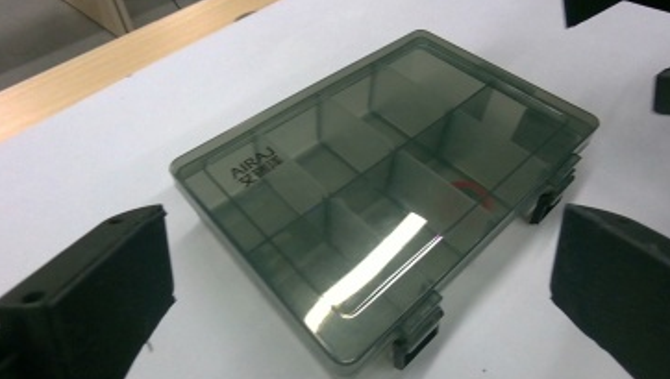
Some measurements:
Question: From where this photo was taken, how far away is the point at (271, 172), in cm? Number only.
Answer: 20.6

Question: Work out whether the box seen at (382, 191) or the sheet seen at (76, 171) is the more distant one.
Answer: sheet

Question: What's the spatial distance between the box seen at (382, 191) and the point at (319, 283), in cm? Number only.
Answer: 6.3

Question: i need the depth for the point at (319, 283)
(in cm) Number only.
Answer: 16.8

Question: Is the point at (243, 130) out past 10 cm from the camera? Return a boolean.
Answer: true

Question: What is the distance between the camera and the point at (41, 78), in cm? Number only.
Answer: 35.5

